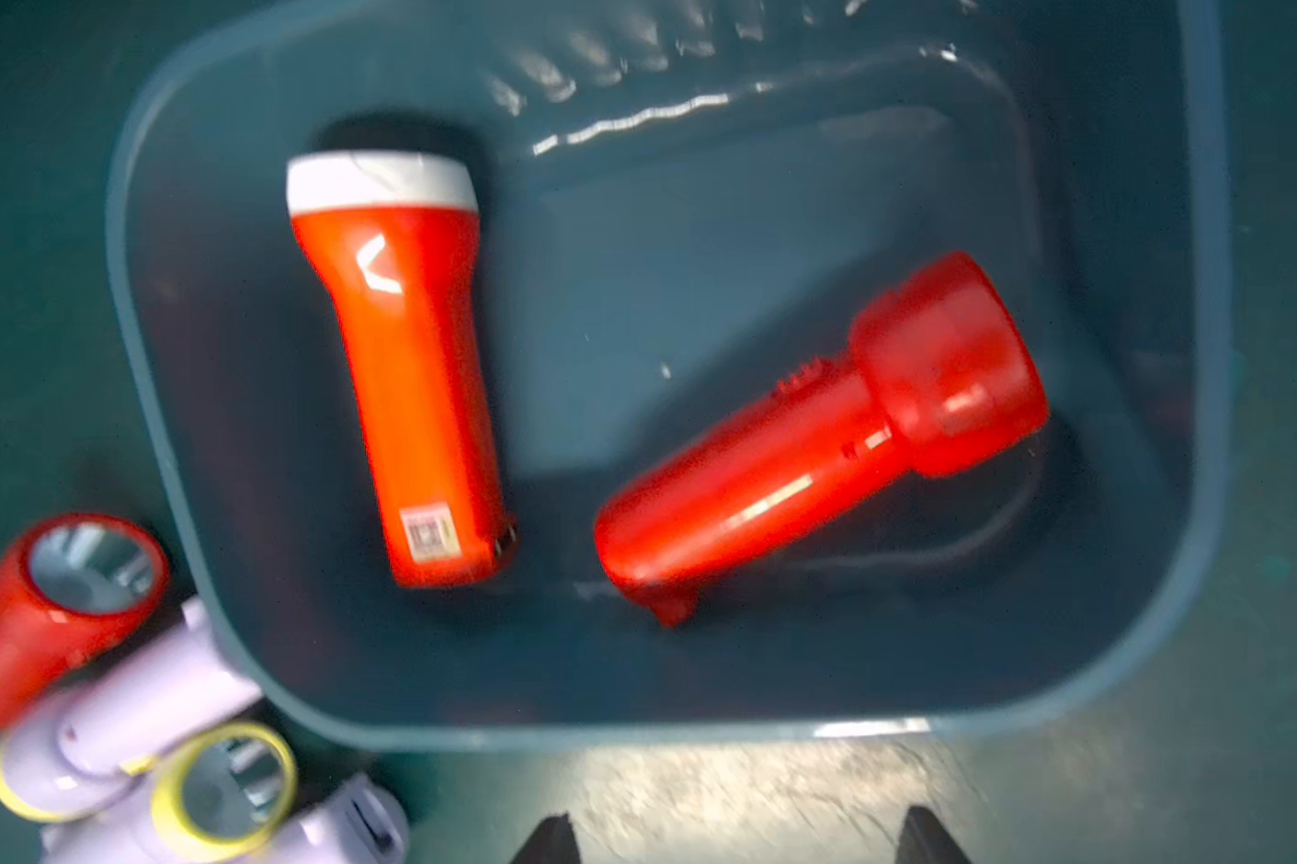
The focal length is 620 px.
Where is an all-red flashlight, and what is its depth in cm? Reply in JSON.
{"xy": [820, 454], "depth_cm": 15.9}
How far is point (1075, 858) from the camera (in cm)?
20.2
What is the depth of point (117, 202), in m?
0.153
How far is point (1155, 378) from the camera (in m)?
0.130
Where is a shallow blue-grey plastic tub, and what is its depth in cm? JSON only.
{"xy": [163, 415], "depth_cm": 15.9}
